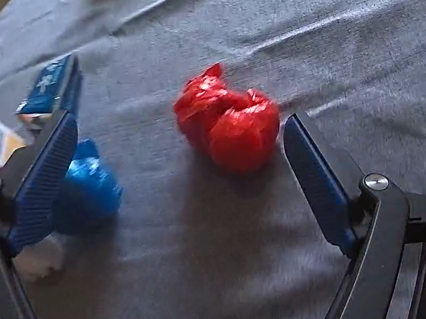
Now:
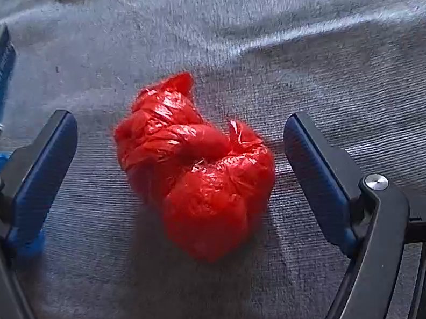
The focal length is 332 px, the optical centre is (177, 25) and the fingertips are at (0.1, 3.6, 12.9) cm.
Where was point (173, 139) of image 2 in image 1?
[213, 97]
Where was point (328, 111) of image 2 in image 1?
[314, 81]
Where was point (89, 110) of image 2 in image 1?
[148, 107]
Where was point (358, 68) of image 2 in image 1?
[333, 51]
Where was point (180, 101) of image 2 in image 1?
[215, 80]
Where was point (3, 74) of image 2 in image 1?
[75, 92]
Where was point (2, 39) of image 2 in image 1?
[73, 64]
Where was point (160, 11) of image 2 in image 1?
[195, 33]
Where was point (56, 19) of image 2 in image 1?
[113, 48]
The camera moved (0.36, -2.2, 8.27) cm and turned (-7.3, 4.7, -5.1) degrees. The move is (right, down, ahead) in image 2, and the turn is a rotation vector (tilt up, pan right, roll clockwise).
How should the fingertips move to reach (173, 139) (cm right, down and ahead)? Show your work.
Match in image 1: (213, 97)
Lens distortion: small
With the camera's turn undone = (213, 97) rotated by (7.3, -4.7, 5.1) degrees = (181, 55)
Shift in y = 55 - 139 = -84 px
Pixels from centre = 55 - 25 = 30 px
Depth = (focal length * move down - pixels from centre * move ahead) / shift = (332 * (-2.2) - 30 * 8.27) / (-84) = (-730.4 - 248.1) / (-84) = -978.5 / (-84) = 11.6 cm
Right of the camera ≈ -0.1 cm
Down from the camera ≈ 4.2 cm
From the fingertips = (right, down, depth) - fingertips = (-0.1, 4.2, 11.6) - (0.1, 3.6, 12.9) = (-0.2, 0.6, -1.3) cm
Between the fingers? yes
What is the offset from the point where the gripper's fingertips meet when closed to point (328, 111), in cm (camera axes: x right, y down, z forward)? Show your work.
Match in image 1: (314, 81)
Lens distortion: large, but it mostly cancels out here
With the camera's turn undone = (314, 81) rotated by (7.3, -4.7, 5.1) degrees = (278, 47)
Shift in y = 47 - 111 = -64 px
Pixels from centre = 47 - 25 = 22 px
Depth = (focal length * move down - pixels from centre * move ahead) / shift = (332 * (-2.2) - 22 * 8.27) / (-64) = (-730.4 - 181.94) / (-64) = -912.34 / (-64) = 14.3 cm
Right of the camera ≈ 7.3 cm
Down from the camera ≈ 4.1 cm
From the fingertips = (right, down, depth) - fingertips = (7.3, 4.1, 14.3) - (0.1, 3.6, 12.9) = (7.2, 0.5, 1.4) cm
Between the fingers? no
